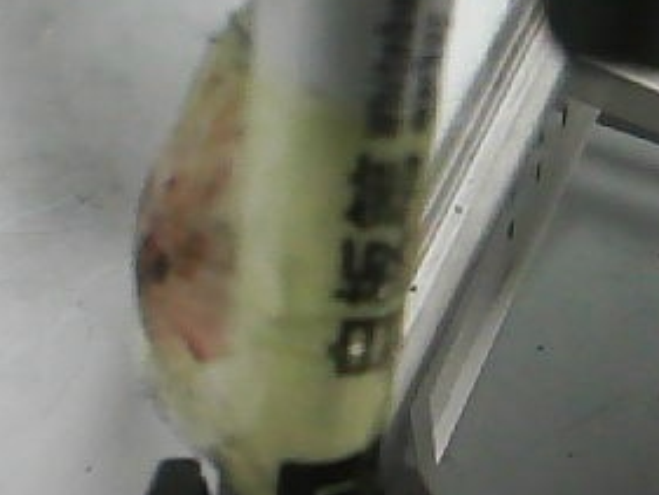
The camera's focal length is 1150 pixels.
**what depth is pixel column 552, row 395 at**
~1.048 m

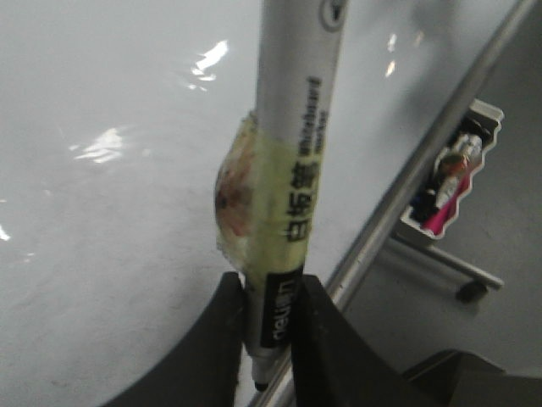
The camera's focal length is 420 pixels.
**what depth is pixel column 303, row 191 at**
~0.079 m

